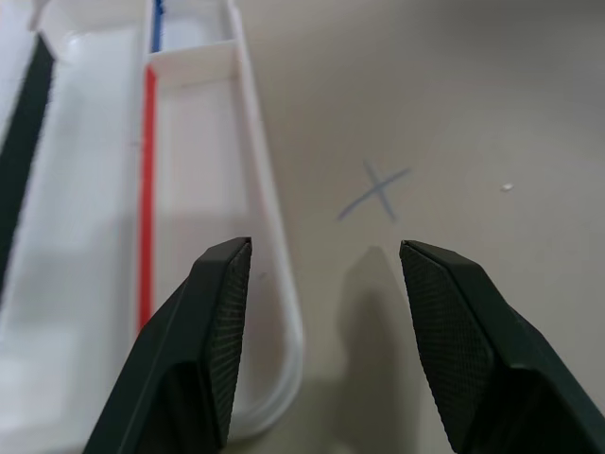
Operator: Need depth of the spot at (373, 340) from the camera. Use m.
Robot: Approximately 0.099 m
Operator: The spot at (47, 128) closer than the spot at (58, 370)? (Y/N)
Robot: N
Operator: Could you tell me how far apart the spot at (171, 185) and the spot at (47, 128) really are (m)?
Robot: Approximately 0.068 m
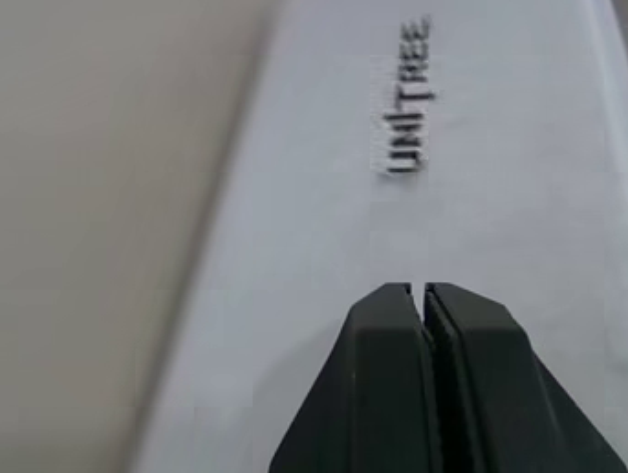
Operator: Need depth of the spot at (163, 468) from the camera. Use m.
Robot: Approximately 0.101 m
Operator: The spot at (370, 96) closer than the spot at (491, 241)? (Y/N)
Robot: N
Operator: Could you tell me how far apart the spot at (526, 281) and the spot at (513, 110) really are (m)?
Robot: Approximately 0.040 m
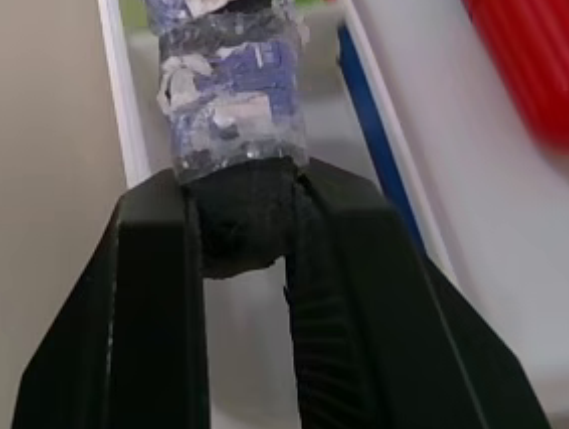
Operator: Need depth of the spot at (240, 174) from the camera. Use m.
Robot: Approximately 0.093 m
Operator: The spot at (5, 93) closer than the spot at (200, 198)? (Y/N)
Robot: N
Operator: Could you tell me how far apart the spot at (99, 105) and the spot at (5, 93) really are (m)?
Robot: Approximately 0.019 m
